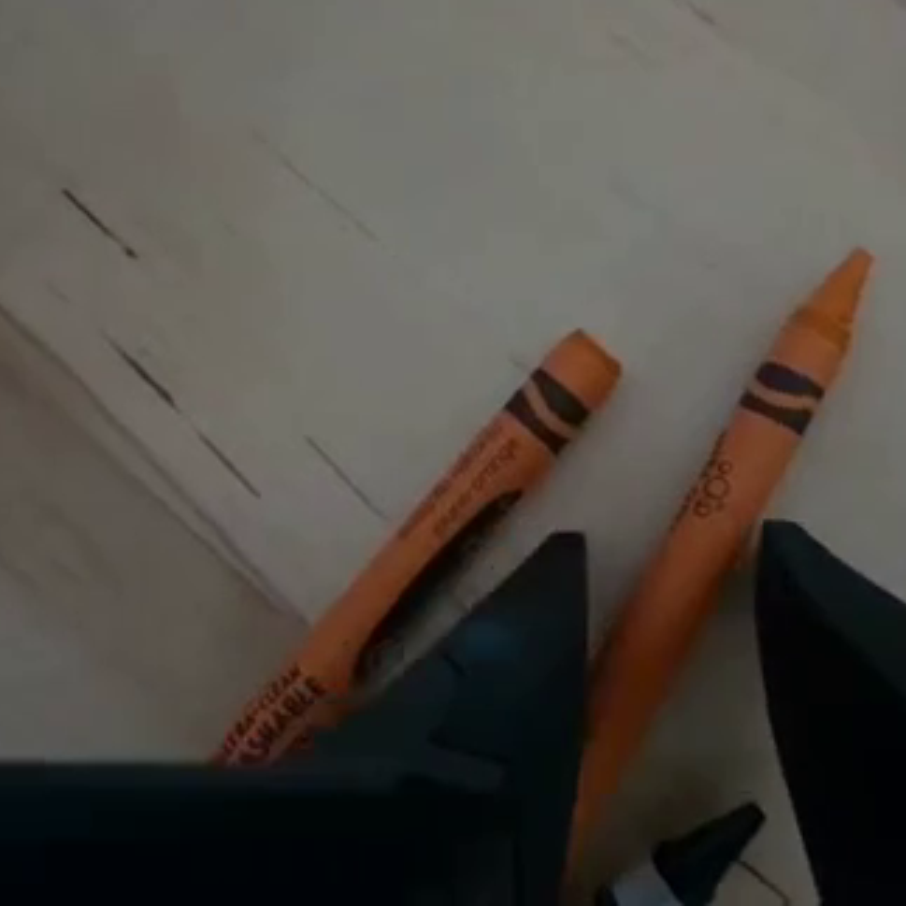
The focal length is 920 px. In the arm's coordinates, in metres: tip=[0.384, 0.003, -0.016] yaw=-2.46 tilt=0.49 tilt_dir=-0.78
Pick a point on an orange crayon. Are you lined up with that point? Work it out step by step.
Orange crayon: pixel (668, 610)
Spot straight below the gripper: (681, 560)
Offset right in the image ≈ -0.002 m
Offset up in the image ≈ -0.005 m
Image right, in the arm's axes = (cos(yaw), sin(yaw)) = (cos(-2.46), sin(-2.46)) = (-0.777, -0.630)
Image up, in the arm's axes = (-sin(yaw), cos(yaw)) = (0.630, -0.777)
Move = offset right × image right + offset up × image up = -0.002 × (-0.777, -0.630) + (-0.005) × (0.630, -0.777) = (-0.002, 0.005) m
Goal = tip + move = (0.384, 0.003) + (-0.002, 0.005) = (0.382, 0.008) m
Distance to move = √((-0.002)² + 0.005²) = 0.005 m
Lined up (within 0.02 m)? 0.005 < 0.02, so yes
